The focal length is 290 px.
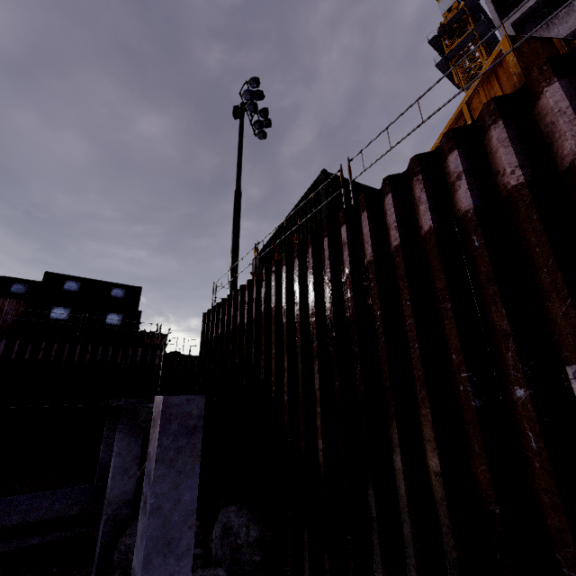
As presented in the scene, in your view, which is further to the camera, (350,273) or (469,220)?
(350,273)

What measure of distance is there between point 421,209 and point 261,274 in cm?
440

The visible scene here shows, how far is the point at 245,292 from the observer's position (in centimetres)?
870

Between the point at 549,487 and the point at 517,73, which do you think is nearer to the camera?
the point at 549,487

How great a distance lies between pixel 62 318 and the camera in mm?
17578

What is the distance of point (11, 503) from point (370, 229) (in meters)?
11.3

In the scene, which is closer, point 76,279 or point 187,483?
point 187,483

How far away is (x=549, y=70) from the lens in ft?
9.67

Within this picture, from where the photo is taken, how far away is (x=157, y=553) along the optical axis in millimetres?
3531

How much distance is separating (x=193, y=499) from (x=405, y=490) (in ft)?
9.08

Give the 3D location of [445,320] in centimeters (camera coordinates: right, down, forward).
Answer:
(185, 39, 339)

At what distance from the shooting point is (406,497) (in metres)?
3.39

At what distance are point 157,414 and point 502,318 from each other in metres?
4.50

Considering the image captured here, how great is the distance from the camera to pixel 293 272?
21.8 ft

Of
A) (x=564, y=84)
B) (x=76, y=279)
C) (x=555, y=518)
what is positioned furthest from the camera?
(x=76, y=279)

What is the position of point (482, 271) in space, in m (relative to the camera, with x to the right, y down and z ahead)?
(2.12, -0.18, 3.13)

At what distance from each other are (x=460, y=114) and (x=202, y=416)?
271 inches

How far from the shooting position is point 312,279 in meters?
5.73

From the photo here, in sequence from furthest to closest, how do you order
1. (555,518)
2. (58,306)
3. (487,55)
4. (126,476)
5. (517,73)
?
(487,55) → (58,306) → (126,476) → (517,73) → (555,518)

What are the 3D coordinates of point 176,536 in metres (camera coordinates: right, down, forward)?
(-1.42, 3.19, 3.69)

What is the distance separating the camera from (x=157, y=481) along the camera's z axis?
12.3ft

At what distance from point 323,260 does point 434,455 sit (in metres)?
3.65

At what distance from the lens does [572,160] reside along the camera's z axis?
106 inches
